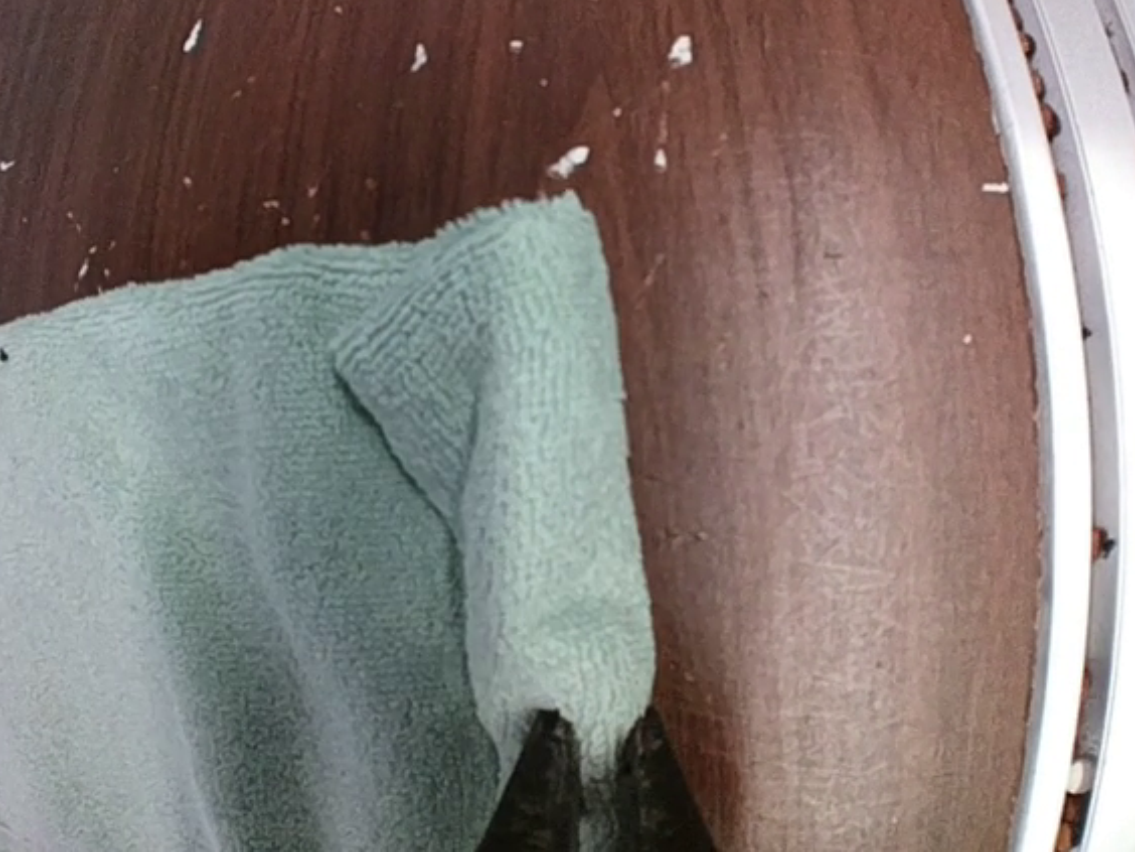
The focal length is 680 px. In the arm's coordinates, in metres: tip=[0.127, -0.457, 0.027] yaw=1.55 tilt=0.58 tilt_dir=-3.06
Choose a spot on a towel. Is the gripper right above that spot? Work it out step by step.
Towel: at (284, 524)
Going straight down, the gripper lands at: (598, 739)
Error right in the image ≈ -0.057 m
Error up in the image ≈ 0.031 m
Image right, in the arm's axes = (cos(yaw), sin(yaw)) = (cos(1.55), sin(1.55)) = (0.021, 1.000)
Image up, in the arm's axes = (-sin(yaw), cos(yaw)) = (-1.000, 0.021)
Move = error right × image right + error up × image up = -0.057 × (0.021, 1.000) + 0.031 × (-1.000, 0.021) = (-0.032, -0.056) m
Goal = tip + move = (0.127, -0.457) + (-0.032, -0.056) = (0.095, -0.513) m
Distance to move = √((-0.032)² + (-0.056)²) = 0.064 m
Lined up (within 0.02 m)? 0.064 ≥ 0.02, so no
